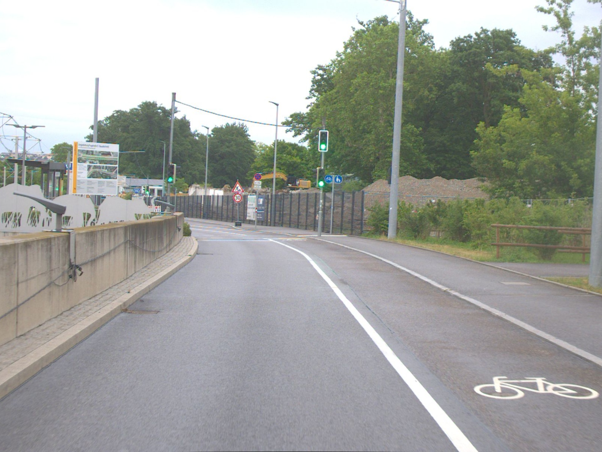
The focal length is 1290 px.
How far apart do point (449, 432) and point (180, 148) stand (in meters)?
51.1

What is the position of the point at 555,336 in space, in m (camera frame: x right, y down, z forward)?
(2.90, 1.25, 14.73)

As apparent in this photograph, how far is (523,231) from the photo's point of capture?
35144mm

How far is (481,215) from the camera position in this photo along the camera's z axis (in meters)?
44.9

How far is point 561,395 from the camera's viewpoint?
10446 mm

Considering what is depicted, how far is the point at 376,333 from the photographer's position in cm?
1521

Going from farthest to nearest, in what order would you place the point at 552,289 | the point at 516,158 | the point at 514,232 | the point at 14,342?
1. the point at 516,158
2. the point at 514,232
3. the point at 552,289
4. the point at 14,342

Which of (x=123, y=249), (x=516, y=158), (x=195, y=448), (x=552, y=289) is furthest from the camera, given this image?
(x=516, y=158)

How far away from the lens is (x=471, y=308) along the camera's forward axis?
18555 millimetres

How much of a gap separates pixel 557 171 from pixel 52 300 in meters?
48.6

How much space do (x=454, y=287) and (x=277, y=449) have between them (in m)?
14.7

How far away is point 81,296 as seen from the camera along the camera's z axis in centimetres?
1654

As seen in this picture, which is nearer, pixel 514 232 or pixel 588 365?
pixel 588 365

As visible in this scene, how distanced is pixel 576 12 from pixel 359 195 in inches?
519

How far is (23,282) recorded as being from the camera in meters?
12.6

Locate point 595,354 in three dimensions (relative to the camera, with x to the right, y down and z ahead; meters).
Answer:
(2.91, 1.26, 12.81)

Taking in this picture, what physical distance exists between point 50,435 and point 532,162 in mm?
50712

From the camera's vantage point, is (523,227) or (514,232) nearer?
(523,227)

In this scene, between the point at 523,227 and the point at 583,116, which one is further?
the point at 583,116

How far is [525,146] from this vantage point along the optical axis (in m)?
59.0

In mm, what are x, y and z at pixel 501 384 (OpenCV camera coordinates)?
(1706, 1340, 11005)

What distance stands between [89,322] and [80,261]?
5.98 ft

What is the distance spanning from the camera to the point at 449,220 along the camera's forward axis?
165 feet
